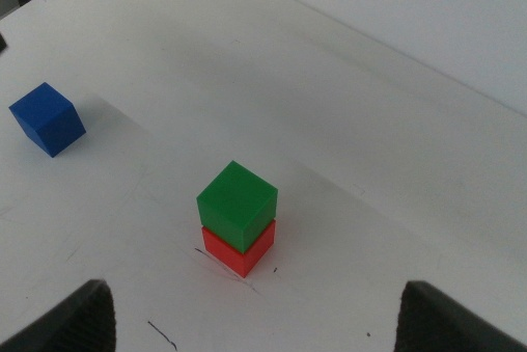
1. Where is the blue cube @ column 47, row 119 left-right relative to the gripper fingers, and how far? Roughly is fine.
left 207 millimetres
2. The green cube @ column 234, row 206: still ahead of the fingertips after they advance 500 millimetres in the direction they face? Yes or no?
no
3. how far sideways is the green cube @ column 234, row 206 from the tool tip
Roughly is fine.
left 6 millimetres
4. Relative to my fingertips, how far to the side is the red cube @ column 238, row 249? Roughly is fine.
left 3 millimetres
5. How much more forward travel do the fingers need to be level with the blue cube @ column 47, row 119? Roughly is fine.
397 millimetres
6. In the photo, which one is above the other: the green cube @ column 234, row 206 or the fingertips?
the green cube @ column 234, row 206
